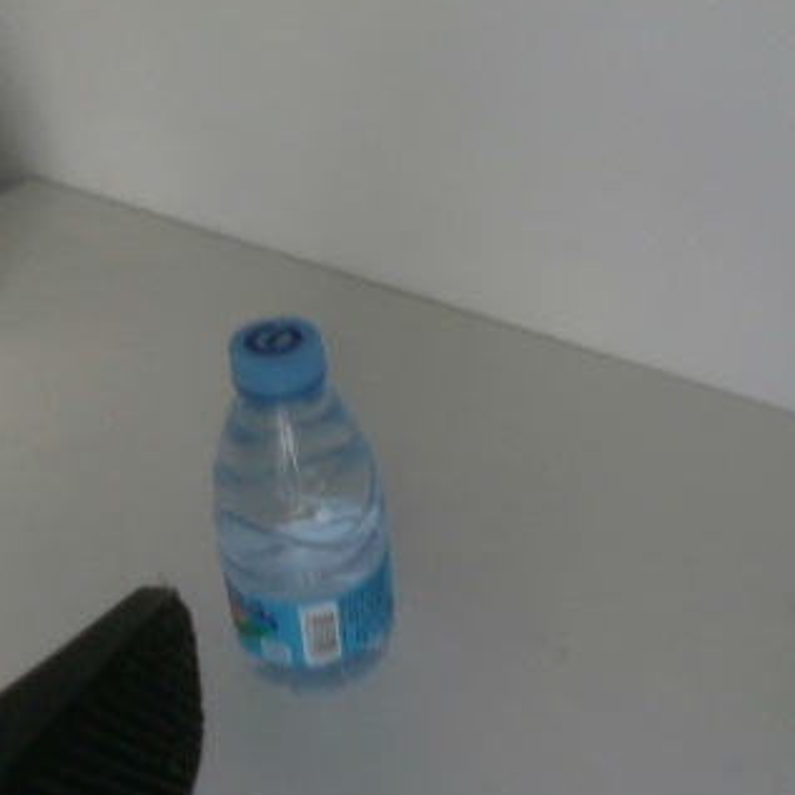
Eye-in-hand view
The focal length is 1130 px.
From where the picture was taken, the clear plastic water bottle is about 39.3 centimetres away.
